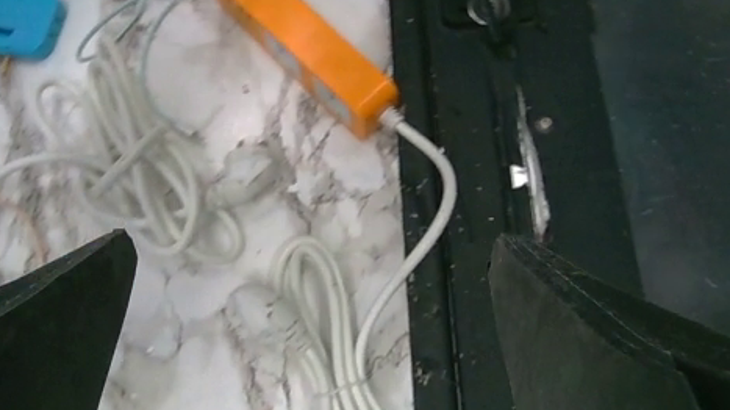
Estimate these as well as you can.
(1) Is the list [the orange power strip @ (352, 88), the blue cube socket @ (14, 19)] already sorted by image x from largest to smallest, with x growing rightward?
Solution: yes
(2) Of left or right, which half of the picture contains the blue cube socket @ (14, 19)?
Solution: left
